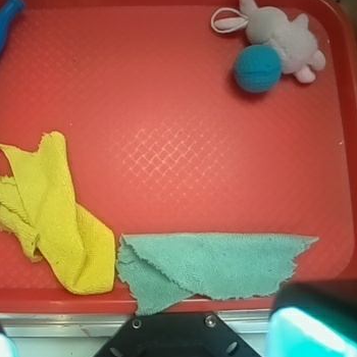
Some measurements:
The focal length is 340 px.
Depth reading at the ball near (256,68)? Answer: 28.0 cm
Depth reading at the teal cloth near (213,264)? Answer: 28.0 cm
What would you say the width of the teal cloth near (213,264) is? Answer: 5.4 cm
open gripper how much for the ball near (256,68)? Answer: 4.0 cm
